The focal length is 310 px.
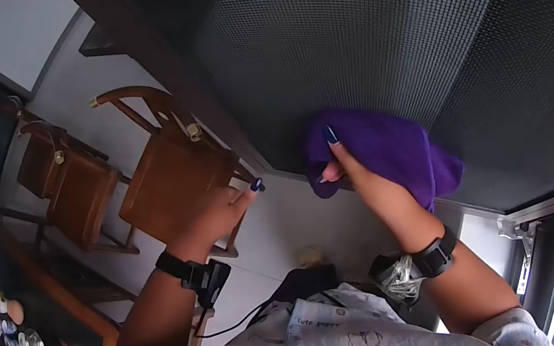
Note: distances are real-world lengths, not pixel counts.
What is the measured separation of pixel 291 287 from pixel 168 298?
1.861 feet

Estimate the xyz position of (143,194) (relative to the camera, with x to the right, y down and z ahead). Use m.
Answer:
(-0.545, 0.079, 1.186)

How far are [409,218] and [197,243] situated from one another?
0.867ft

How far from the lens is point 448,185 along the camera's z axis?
12.23 inches

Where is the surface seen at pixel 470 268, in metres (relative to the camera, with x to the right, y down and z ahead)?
(0.211, 0.104, 0.284)

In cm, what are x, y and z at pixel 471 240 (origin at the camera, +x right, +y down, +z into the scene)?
(39.7, 13.6, 54.0)

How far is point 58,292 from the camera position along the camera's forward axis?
0.872 meters

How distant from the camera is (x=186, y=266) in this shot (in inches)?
14.52

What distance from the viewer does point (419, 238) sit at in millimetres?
293

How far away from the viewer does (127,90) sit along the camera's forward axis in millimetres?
949

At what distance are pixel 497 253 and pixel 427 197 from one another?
386 mm

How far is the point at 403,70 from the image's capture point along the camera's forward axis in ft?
2.534

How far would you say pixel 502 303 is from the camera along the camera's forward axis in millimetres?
260

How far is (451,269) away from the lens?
0.284 m

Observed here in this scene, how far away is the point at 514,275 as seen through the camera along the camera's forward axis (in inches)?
18.45
